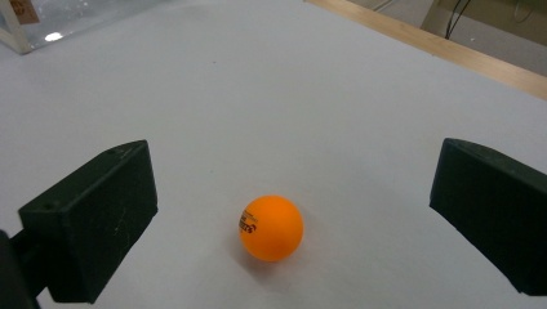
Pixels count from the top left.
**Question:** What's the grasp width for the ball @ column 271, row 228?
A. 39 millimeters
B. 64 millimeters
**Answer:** A.

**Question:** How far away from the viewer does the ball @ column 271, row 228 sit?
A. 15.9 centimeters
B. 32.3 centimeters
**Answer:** A.

